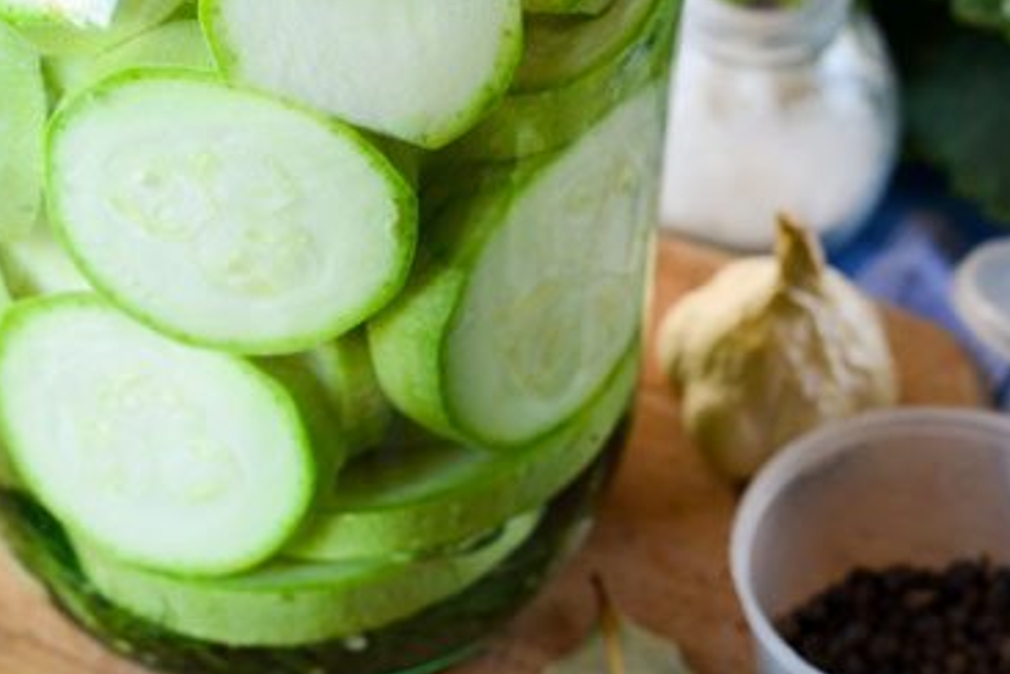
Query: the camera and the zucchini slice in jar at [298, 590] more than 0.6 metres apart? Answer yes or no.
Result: no
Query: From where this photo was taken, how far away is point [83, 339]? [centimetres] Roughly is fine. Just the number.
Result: 40
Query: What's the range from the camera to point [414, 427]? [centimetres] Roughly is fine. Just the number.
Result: 41
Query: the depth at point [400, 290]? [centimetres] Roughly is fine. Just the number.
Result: 38
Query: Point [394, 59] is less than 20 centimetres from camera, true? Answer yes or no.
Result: no
